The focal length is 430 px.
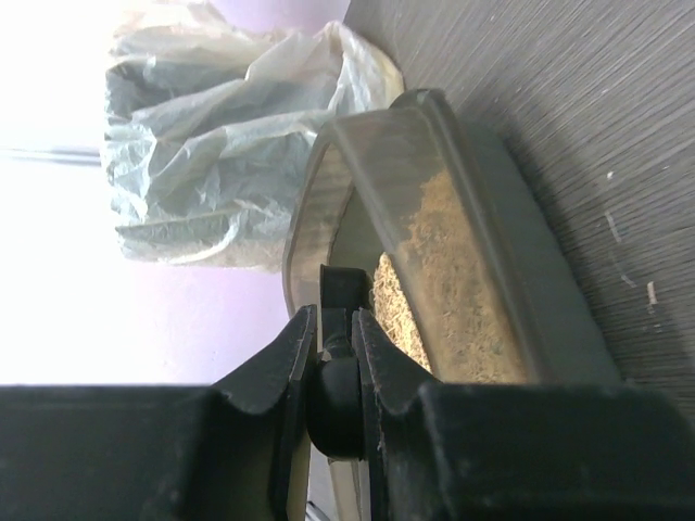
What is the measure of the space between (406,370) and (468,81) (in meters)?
0.285

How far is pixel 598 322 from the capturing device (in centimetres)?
20.6

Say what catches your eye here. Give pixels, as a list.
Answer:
- handle [340,315]

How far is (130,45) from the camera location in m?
0.386

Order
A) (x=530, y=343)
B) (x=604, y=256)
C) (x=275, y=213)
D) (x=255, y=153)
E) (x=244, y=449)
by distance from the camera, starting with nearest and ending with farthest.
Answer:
(x=244, y=449), (x=530, y=343), (x=604, y=256), (x=255, y=153), (x=275, y=213)

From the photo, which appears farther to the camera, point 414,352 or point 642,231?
point 414,352

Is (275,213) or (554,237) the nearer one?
(554,237)

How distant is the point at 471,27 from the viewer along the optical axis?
307 mm

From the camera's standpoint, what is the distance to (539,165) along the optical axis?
0.246m

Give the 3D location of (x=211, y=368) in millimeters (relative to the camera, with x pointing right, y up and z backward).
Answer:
(-261, -207, -853)

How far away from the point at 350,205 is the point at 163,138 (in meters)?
0.172

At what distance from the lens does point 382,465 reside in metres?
0.056

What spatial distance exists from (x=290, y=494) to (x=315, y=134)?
1.194ft

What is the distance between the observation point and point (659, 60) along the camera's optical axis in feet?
0.584

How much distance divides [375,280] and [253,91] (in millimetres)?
218

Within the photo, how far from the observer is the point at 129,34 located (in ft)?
1.265

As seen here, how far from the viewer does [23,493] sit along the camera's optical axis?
2.9 centimetres

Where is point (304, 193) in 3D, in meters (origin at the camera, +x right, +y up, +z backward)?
(-0.028, 0.055, -0.325)
